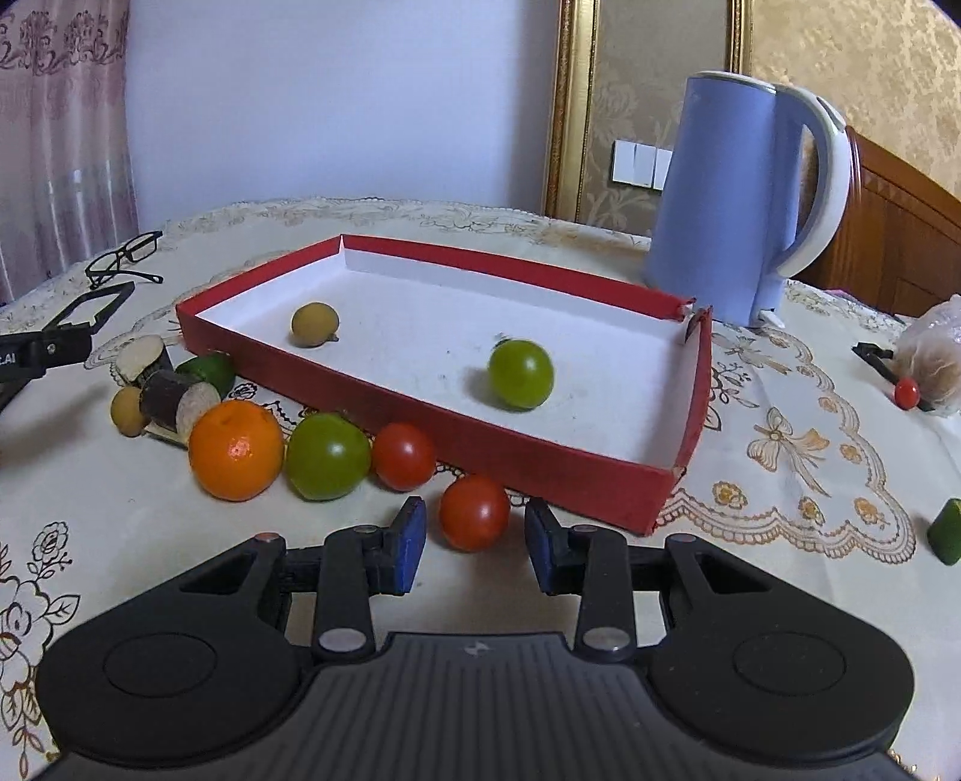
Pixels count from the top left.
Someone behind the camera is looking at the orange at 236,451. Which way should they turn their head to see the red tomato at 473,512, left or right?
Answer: Right
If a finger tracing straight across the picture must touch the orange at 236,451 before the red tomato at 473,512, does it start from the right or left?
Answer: Left
